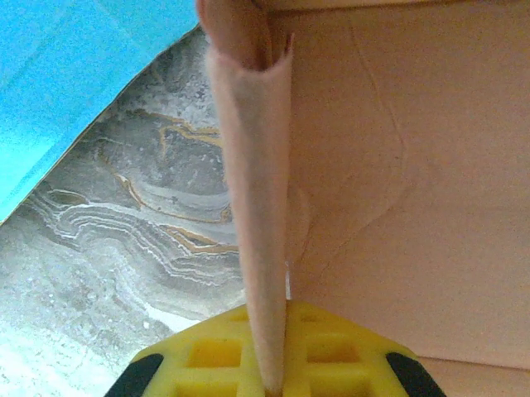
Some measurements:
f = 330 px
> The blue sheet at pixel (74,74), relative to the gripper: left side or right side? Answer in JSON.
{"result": "left"}
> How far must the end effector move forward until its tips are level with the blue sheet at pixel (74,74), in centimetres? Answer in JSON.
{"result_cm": 3.6}
